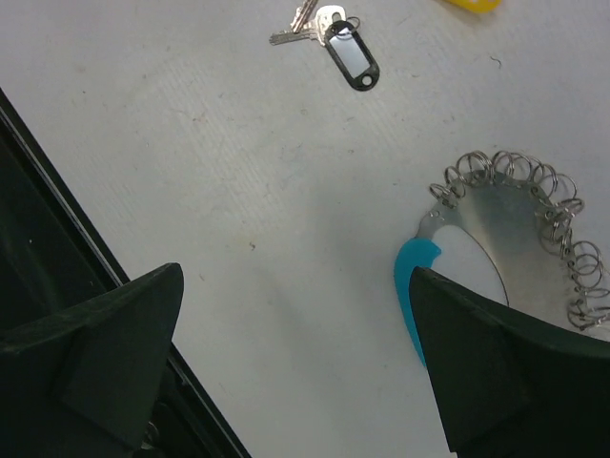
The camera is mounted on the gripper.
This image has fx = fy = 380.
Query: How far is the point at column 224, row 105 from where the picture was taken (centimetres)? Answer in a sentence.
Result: Looking through the camera, the point at column 224, row 105 is about 27.0 cm away.
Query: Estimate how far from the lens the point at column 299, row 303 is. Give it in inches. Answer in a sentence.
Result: Seen from the camera, the point at column 299, row 303 lies at a depth of 11.4 in.
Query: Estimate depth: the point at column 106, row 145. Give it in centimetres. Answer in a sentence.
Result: In camera coordinates, the point at column 106, row 145 has a depth of 28.9 cm.
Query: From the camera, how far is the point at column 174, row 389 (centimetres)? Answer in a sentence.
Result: Relative to the camera, the point at column 174, row 389 sits at a depth of 32.6 cm.
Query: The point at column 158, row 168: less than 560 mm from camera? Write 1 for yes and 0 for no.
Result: 1
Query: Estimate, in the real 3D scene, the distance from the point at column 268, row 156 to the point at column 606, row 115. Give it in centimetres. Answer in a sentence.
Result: The real-world distance between the point at column 268, row 156 and the point at column 606, row 115 is approximately 22.2 cm.
